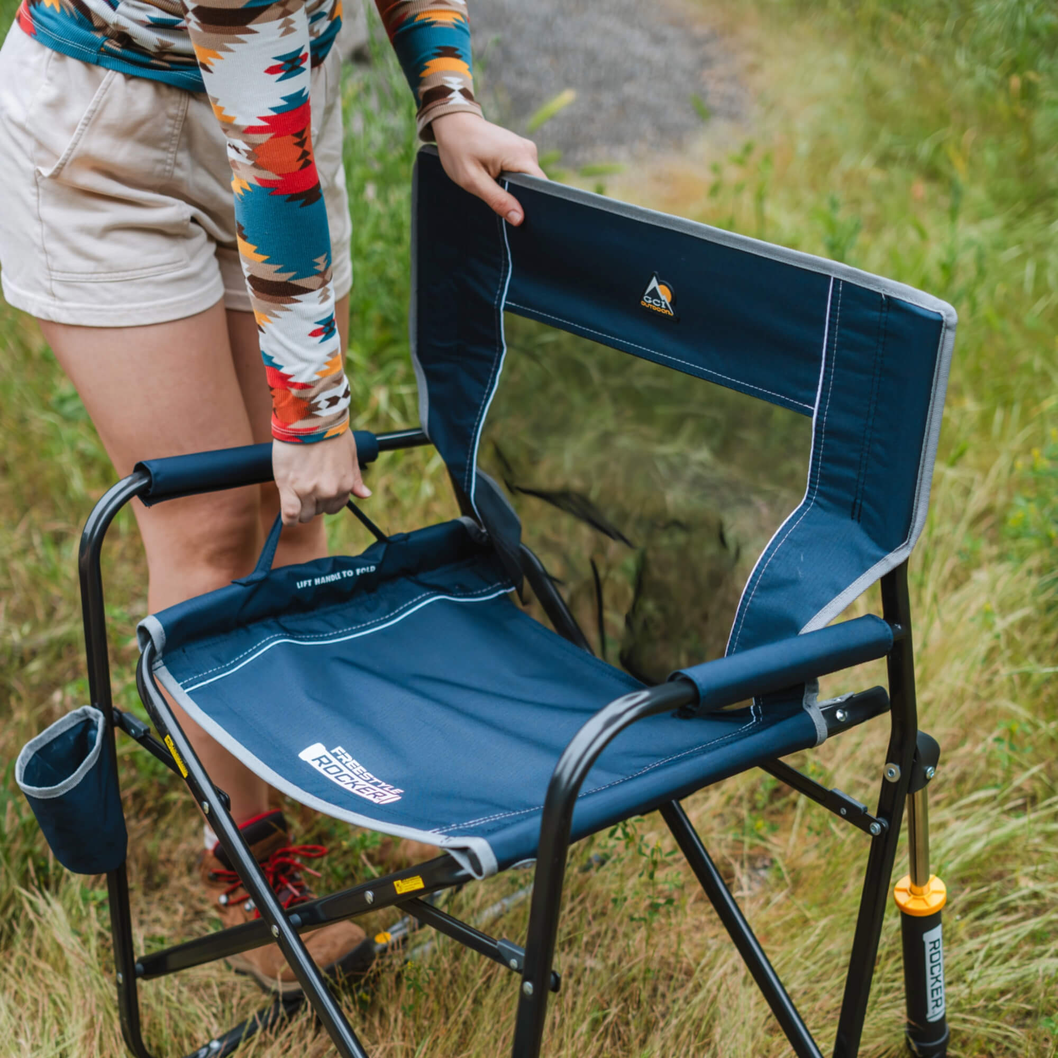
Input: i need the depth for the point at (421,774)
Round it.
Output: 143 centimeters from the camera.
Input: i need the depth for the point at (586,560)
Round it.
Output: 165 centimeters from the camera.
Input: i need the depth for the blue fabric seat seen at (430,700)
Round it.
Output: 153 centimeters from the camera.
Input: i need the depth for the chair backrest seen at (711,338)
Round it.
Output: 146 centimeters from the camera.
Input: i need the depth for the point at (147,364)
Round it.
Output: 149 centimeters from the camera.
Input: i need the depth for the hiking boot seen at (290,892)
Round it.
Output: 172 centimeters from the camera.
